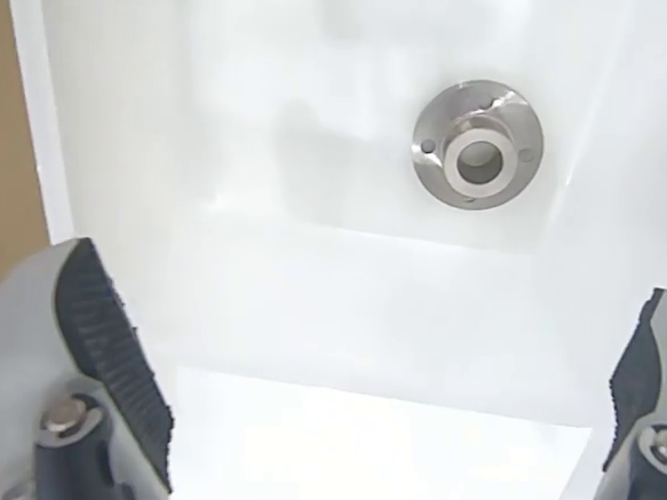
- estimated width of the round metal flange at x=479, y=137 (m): 0.055
